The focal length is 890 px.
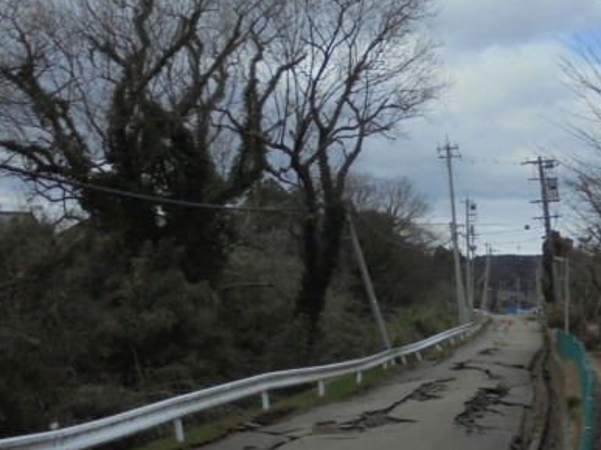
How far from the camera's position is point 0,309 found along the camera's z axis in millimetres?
16029

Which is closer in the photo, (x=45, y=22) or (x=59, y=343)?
(x=59, y=343)

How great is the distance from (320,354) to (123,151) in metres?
10.8

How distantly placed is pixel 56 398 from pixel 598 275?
103 feet

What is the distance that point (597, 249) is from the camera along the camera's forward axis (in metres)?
31.5

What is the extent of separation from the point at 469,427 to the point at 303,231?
61.1ft

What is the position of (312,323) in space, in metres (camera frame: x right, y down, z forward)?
(0.50, 3.65, 33.22)

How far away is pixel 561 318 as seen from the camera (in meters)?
54.3

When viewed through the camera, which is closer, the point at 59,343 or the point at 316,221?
the point at 59,343

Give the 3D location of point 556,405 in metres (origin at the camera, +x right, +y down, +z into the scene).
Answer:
(5.68, 4.01, 19.38)

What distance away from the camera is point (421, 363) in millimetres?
32017

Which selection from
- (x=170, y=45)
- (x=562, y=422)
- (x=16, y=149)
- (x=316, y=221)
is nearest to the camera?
(x=562, y=422)

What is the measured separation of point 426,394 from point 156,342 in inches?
338

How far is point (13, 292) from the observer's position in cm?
1709

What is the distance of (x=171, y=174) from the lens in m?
28.0

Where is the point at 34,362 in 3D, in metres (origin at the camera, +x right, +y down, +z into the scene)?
(-4.57, 2.37, 16.05)

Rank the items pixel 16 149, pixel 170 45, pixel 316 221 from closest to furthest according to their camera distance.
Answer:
1. pixel 16 149
2. pixel 170 45
3. pixel 316 221

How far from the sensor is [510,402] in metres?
18.9

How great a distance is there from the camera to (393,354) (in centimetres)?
3033

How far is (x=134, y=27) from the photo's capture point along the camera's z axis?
27.1 meters

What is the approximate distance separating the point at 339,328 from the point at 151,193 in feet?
37.4

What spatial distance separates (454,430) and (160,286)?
523 inches

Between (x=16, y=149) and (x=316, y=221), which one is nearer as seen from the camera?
(x=16, y=149)
